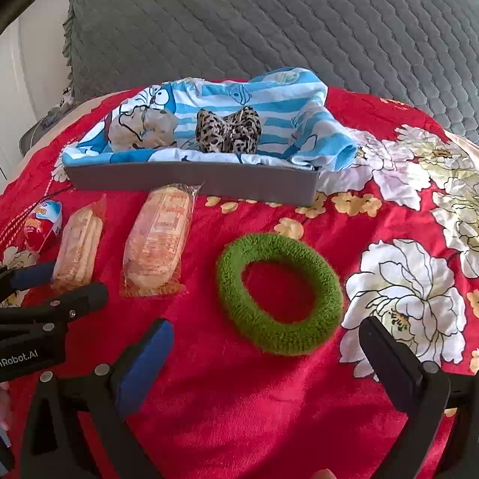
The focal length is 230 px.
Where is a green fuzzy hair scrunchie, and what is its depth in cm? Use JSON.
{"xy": [281, 339], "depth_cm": 10.8}
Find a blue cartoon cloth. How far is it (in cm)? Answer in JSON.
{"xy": [302, 135], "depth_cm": 18.8}
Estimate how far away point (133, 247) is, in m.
0.132
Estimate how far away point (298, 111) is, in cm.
27.4
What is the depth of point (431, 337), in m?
0.115
